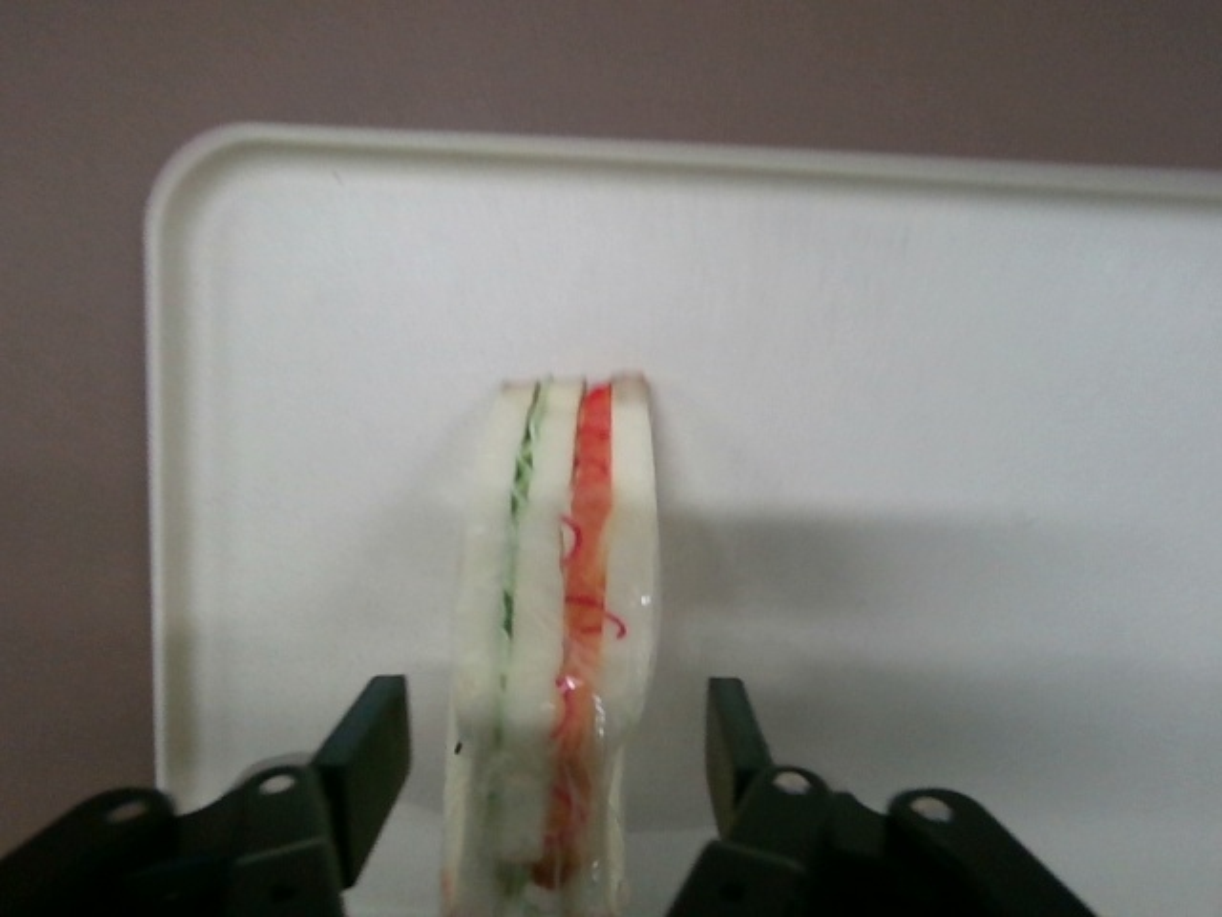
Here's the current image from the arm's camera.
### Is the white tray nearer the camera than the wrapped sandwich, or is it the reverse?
wrapped sandwich

